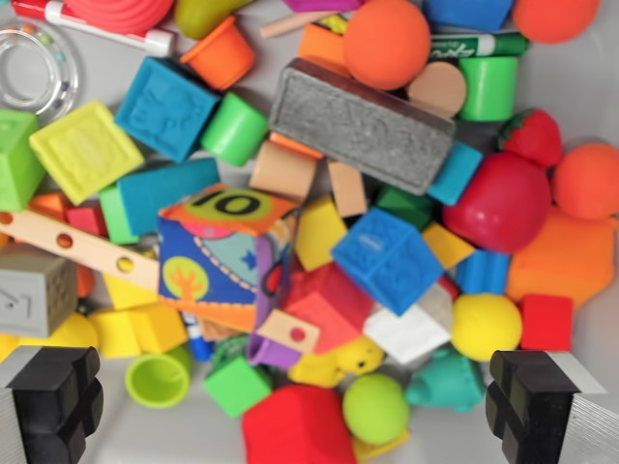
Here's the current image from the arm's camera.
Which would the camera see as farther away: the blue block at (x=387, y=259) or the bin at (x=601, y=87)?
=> It would be the bin.
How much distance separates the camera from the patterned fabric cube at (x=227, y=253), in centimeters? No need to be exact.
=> The patterned fabric cube at (x=227, y=253) sits about 32 centimeters away.
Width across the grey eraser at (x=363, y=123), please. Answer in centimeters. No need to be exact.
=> Somewhere near 6 centimeters.
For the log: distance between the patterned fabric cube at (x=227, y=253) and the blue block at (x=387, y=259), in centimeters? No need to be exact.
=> ~11 centimeters
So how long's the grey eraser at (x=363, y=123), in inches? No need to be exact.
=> Roughly 5 inches.
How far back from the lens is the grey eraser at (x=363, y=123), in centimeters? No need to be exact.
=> The camera is 34 centimeters from the grey eraser at (x=363, y=123).
